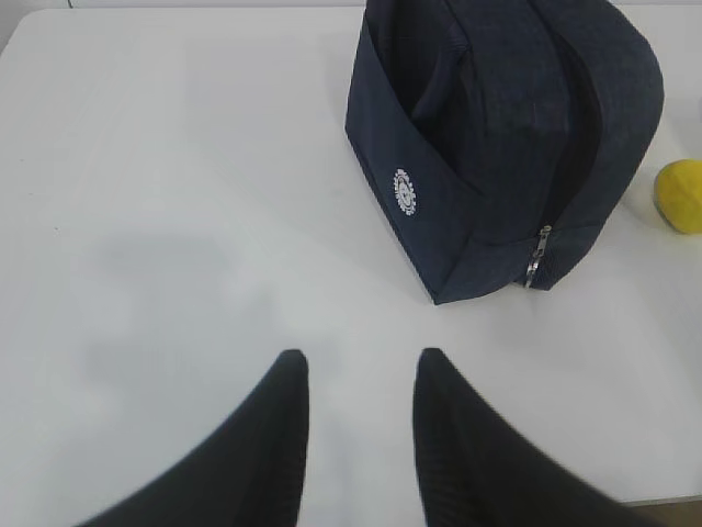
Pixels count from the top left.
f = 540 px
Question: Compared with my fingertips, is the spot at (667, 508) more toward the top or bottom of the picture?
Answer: The spot at (667, 508) is nearer the bottom of the picture than the fingertips.

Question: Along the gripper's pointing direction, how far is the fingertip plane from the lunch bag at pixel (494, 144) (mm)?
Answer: Roughly 163 mm ahead of the tips.

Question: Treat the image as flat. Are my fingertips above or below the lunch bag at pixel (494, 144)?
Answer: In the image, the fingertips are below the lunch bag at pixel (494, 144).

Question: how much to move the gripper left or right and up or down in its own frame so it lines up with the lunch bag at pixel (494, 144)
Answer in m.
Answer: You'd move 0.065 m to the right and 0.028 m up.

